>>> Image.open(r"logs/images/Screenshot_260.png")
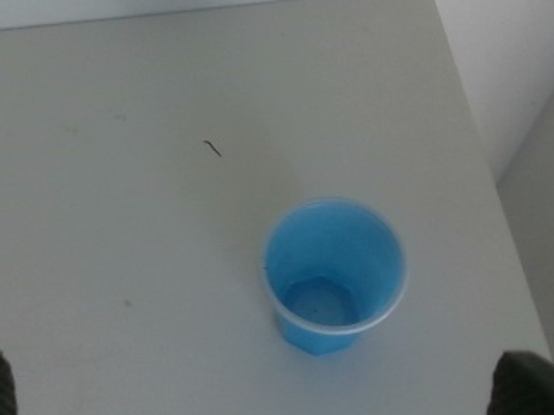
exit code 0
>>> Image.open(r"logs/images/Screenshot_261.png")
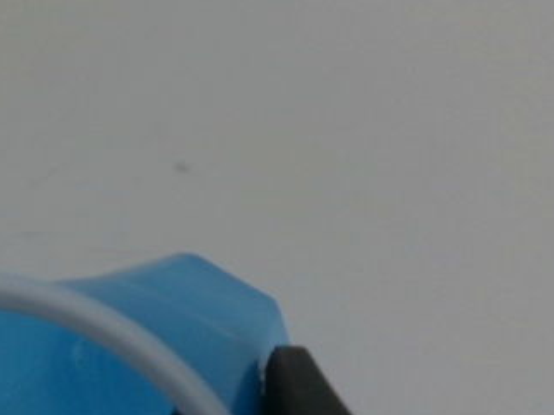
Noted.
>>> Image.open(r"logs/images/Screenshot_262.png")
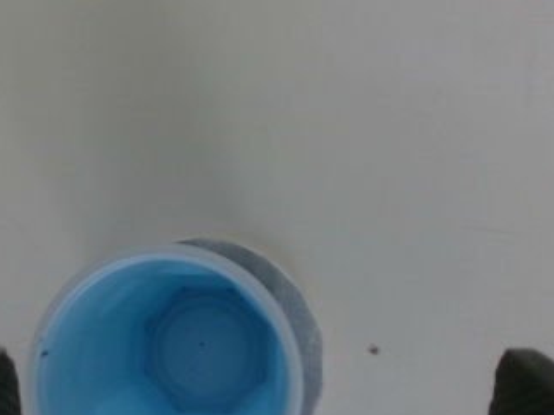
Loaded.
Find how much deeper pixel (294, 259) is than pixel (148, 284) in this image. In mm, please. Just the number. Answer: 41
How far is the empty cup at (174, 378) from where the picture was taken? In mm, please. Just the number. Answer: 276
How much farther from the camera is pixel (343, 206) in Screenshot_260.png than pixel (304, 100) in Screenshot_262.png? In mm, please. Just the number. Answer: 97
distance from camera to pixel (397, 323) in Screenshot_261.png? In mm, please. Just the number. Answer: 295
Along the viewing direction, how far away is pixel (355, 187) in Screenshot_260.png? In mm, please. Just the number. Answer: 488
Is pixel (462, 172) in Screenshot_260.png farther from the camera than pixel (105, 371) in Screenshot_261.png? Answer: Yes
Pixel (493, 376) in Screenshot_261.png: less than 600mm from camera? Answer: Yes
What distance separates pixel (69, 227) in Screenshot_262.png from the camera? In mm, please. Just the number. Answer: 291
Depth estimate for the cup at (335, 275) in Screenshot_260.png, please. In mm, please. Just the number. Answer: 447
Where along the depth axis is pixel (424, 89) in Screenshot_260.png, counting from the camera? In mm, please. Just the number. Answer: 523
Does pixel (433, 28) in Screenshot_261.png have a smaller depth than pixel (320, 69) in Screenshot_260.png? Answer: Yes
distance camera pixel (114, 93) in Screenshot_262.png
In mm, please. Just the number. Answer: 291
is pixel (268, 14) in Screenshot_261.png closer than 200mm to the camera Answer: No
